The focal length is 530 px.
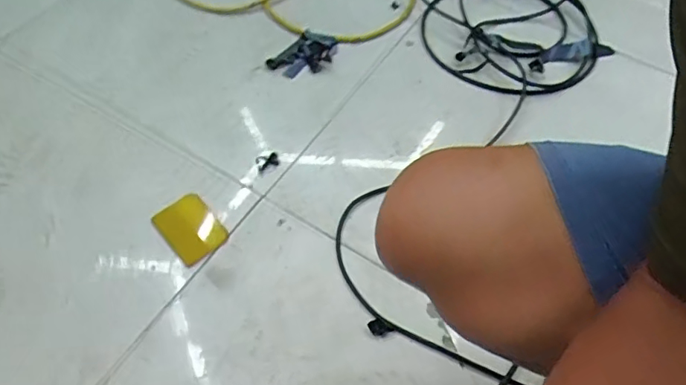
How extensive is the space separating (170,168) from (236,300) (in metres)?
0.26

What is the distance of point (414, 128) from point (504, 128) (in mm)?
142

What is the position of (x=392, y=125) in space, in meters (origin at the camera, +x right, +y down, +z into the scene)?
(0.082, -0.111, 0.875)

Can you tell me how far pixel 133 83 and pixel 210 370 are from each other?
50.2 centimetres

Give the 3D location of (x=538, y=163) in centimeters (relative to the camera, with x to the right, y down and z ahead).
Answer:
(14.3, -2.1, 38.9)

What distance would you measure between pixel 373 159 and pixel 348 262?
0.608ft

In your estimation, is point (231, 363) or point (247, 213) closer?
point (231, 363)

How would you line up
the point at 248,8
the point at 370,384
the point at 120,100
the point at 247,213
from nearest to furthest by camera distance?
1. the point at 370,384
2. the point at 247,213
3. the point at 120,100
4. the point at 248,8

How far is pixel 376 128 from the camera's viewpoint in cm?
87.2

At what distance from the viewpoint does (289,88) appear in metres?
0.90

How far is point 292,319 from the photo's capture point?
70.8cm

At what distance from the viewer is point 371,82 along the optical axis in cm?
93.3

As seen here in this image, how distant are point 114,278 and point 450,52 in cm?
65.9

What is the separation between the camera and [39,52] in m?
0.98

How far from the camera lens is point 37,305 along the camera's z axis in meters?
0.72

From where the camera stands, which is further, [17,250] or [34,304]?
[17,250]

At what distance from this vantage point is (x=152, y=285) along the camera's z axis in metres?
0.75

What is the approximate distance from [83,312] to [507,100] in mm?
726

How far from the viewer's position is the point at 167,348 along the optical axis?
678 mm

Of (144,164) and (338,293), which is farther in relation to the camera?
(144,164)

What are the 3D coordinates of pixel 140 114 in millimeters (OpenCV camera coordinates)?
(-349, -135, 912)

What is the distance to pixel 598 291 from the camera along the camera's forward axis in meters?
0.34

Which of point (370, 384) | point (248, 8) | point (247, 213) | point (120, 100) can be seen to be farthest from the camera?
point (248, 8)
